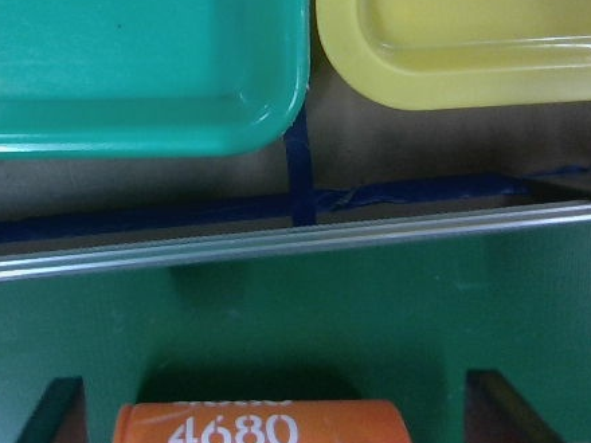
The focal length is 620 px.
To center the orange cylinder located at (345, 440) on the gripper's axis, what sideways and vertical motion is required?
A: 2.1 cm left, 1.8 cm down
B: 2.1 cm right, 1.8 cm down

B: 2.1 cm right, 1.8 cm down

